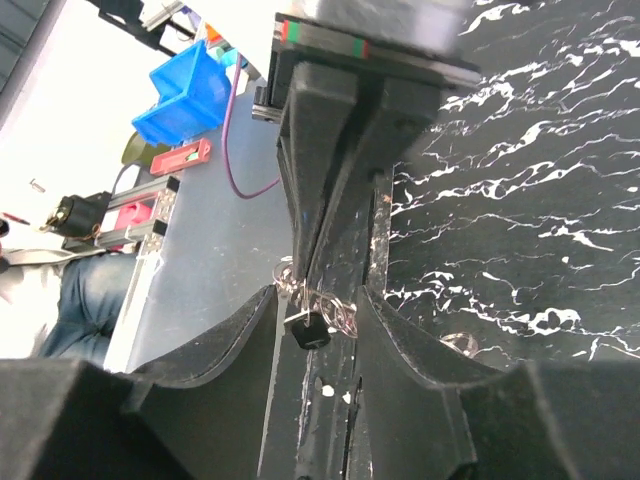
In the real scene, point (24,176) and point (163,247) are separated by 41.4 cm, point to point.
The picture puts point (331,443) at a depth of 45.8 cm.
The z-distance from the camera to point (548,87) is 46.2 cm.
